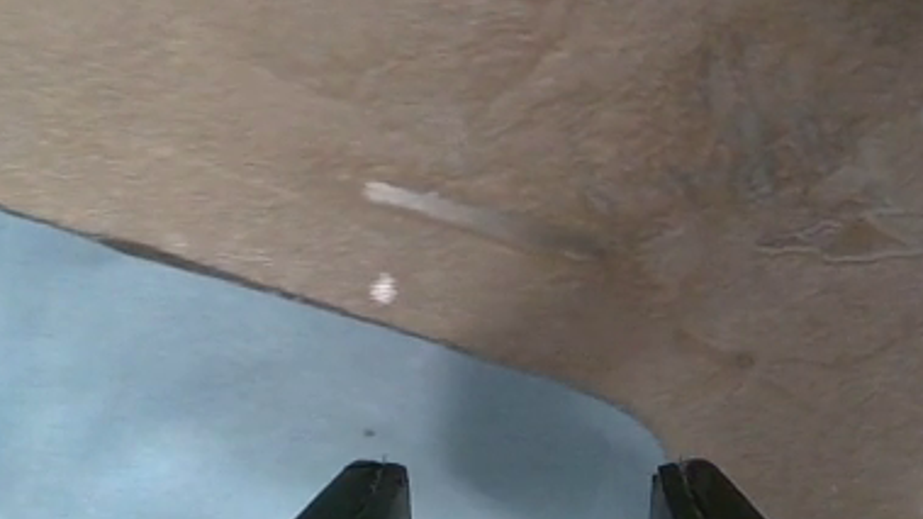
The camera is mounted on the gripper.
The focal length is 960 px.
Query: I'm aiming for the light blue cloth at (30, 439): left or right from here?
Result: Left
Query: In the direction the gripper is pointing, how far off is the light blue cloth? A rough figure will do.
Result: 16 millimetres
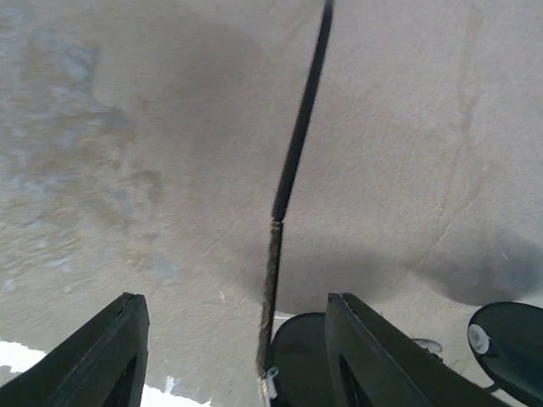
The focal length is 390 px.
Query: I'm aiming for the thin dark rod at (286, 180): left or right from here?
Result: Right
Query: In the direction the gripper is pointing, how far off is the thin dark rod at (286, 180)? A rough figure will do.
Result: 62 millimetres
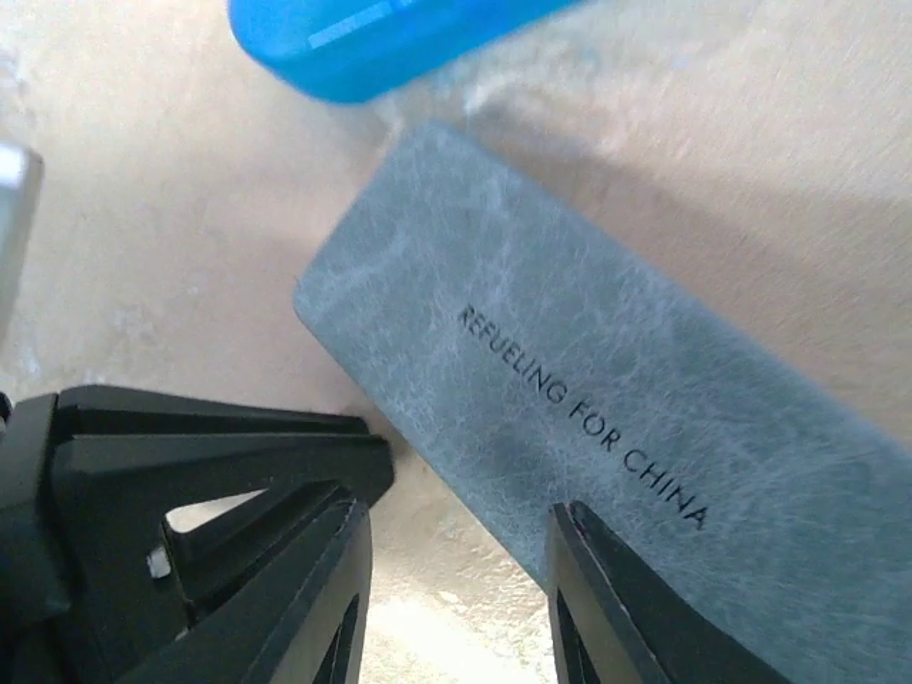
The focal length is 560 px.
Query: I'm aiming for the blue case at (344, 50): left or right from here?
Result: Left
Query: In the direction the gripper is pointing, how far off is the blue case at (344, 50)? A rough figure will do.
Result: 115 millimetres
